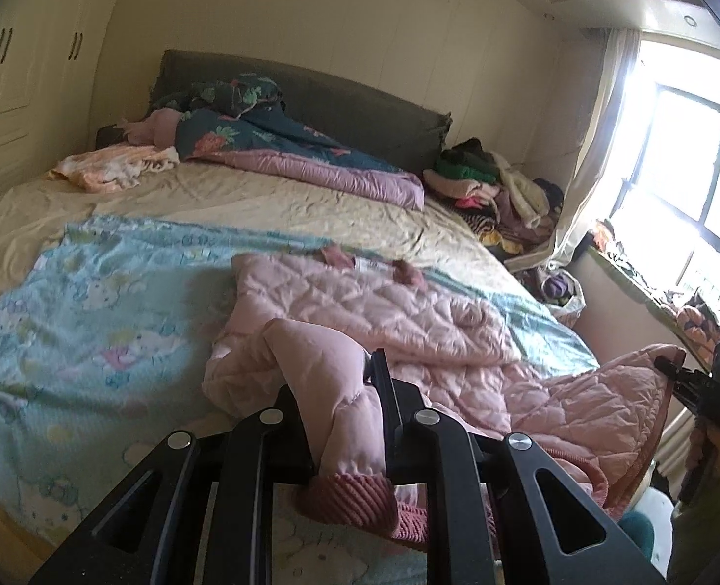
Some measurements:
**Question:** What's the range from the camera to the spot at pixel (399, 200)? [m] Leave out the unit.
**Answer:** 1.353

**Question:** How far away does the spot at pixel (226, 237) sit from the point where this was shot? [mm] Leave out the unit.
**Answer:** 563

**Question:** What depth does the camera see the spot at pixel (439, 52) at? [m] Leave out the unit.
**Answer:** 1.766

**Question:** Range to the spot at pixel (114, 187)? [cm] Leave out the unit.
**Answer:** 62.9

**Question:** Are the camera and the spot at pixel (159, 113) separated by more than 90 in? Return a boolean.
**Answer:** False

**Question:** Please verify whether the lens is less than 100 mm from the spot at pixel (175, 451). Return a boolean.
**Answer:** True

